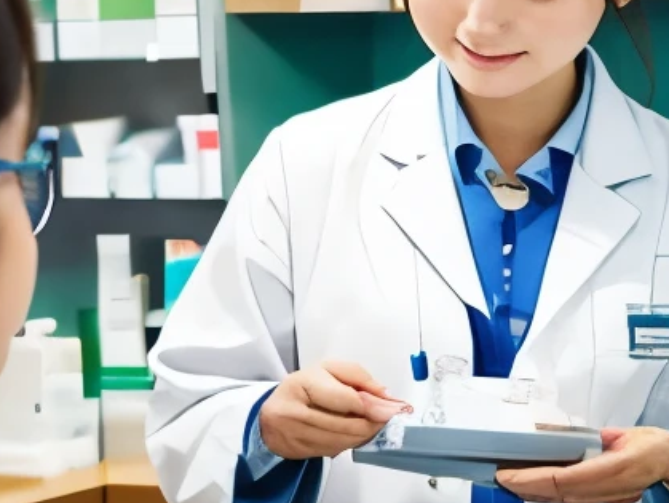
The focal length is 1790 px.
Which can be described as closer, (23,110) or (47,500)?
(23,110)

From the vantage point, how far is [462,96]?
212 cm

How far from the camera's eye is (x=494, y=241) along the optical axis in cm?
207

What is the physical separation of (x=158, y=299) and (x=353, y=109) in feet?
6.46

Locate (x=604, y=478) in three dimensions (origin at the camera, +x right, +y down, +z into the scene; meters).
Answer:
(0.27, 0.23, 1.80)

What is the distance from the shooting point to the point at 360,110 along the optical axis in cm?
216

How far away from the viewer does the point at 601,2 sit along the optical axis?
200 cm

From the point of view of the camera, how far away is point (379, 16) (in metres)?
4.03

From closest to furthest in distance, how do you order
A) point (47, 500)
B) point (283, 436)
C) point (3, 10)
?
point (3, 10), point (283, 436), point (47, 500)

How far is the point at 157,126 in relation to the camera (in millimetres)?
4185

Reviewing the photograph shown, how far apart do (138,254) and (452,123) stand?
6.68 ft

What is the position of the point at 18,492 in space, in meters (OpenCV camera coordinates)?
(-0.62, 0.48, 3.65)

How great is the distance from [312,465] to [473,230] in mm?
328

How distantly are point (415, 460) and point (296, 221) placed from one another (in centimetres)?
35

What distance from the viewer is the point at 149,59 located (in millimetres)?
3939

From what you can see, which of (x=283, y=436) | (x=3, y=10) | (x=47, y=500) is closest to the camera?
(x=3, y=10)

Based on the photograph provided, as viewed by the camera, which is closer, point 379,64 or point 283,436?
point 283,436

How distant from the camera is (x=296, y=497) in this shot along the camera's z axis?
1.99 m

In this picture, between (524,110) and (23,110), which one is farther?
(524,110)

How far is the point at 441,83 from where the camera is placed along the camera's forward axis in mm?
2126

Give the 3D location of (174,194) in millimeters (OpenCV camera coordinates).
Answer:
(-337, -123, 3873)

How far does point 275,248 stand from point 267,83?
1.76m

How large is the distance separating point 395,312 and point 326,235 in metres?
0.12
